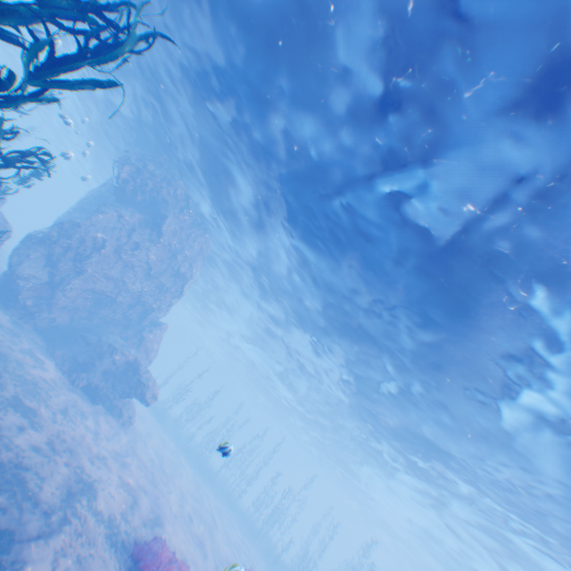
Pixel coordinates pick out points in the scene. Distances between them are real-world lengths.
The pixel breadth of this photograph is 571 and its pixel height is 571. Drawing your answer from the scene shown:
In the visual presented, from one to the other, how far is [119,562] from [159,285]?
52.1ft

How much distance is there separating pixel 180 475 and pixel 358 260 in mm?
20366

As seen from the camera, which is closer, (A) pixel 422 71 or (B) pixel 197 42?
(A) pixel 422 71

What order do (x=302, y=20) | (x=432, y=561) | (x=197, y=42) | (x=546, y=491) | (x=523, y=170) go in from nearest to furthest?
(x=523, y=170)
(x=302, y=20)
(x=197, y=42)
(x=546, y=491)
(x=432, y=561)

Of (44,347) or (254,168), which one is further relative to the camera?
(44,347)

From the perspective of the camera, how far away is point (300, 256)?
16.1 meters

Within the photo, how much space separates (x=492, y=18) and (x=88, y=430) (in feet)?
61.8

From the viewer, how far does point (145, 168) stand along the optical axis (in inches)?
761

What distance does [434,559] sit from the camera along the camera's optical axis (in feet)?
116

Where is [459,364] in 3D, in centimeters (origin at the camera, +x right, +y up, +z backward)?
(754, -341, -1234)

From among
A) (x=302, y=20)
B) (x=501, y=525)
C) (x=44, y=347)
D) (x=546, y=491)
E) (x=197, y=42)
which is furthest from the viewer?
(x=501, y=525)

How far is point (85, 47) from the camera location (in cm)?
500

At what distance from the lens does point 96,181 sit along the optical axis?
42656mm

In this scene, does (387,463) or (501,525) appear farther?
(387,463)

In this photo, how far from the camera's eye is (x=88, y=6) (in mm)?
4906

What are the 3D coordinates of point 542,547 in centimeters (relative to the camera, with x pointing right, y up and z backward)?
(1473, -1499, -1634)

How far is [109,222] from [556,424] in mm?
23916

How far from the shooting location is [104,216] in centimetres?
1741

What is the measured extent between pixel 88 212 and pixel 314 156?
780 inches

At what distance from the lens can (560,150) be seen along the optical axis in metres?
6.28

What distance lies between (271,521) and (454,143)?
34602 millimetres

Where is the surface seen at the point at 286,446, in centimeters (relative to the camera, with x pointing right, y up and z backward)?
(34, -4051, -7181)

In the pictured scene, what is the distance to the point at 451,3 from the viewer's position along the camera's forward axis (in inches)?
241
